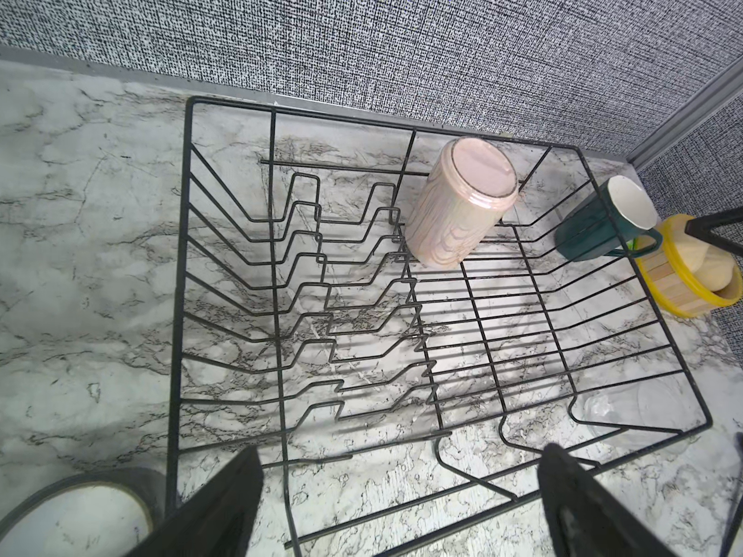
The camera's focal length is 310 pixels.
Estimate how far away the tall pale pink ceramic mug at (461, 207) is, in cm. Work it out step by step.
Real size ≈ 7.7 cm
Opposite edges: (428, 177), (488, 231)
Size in pixels = √((488 - 428)² + (231 - 177)²) = 81 px
Depth = focal length × real size / size in pixels = 310 × 7.7 / 81 = 29.5 cm
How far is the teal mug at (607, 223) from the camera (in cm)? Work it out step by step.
Real size ≈ 9.7 cm
Opposite edges: (605, 182), (609, 256)
Size in pixels = √((609 - 605)² + (256 - 182)²) = 74 px
Depth = focal length × real size / size in pixels = 310 × 9.7 / 74 = 40.6 cm
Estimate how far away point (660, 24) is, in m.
0.475
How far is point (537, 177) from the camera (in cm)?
54.4
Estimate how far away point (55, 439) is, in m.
0.232
